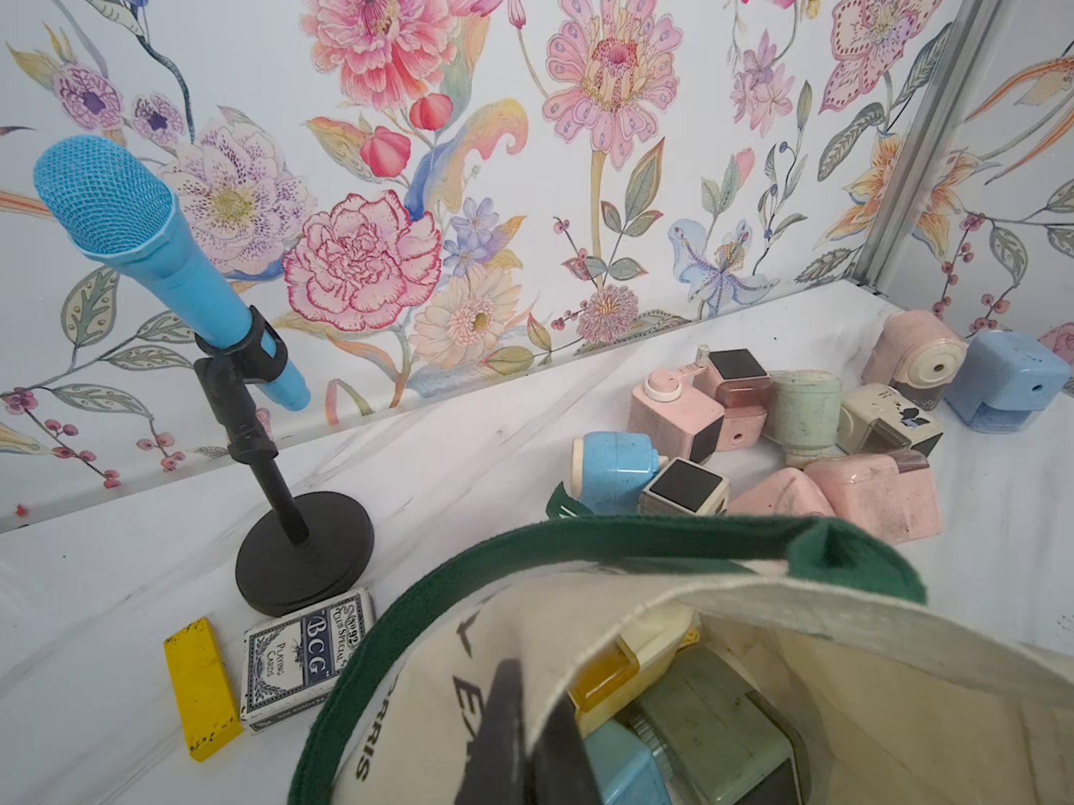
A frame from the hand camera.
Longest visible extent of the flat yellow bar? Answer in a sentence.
Judging from the image, the flat yellow bar is about 9.0cm long.
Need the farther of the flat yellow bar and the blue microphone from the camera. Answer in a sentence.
As for the flat yellow bar and the blue microphone, the farther away is the flat yellow bar.
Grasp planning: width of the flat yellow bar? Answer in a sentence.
Side to side, the width of the flat yellow bar is about 3.7cm.
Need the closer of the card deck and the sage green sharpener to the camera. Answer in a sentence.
Of the card deck and the sage green sharpener, the shallower in depth is the sage green sharpener.
